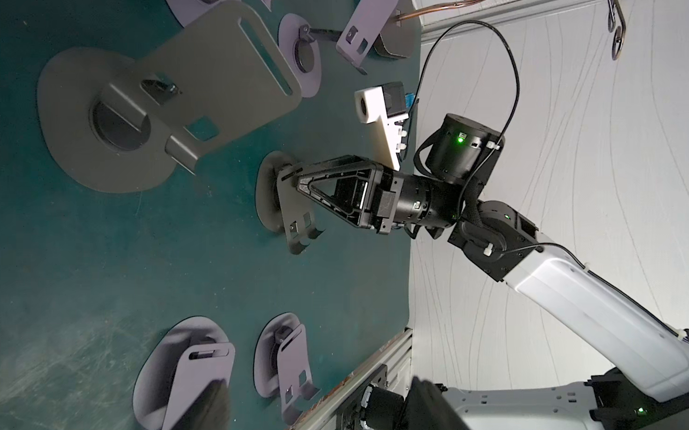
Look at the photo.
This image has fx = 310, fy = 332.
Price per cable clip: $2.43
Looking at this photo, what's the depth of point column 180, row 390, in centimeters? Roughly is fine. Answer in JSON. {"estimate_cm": 22}
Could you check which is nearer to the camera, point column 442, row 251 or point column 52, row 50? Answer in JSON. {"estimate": "point column 52, row 50"}
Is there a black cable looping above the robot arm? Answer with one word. Yes
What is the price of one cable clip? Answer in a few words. $2.43
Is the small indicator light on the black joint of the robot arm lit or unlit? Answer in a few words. Lit
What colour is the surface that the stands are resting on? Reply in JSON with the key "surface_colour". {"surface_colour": "green"}
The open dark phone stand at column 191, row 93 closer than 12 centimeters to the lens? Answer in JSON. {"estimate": false}
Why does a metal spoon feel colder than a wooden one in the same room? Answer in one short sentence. Metal conducts heat away from your hand faster than wood does.
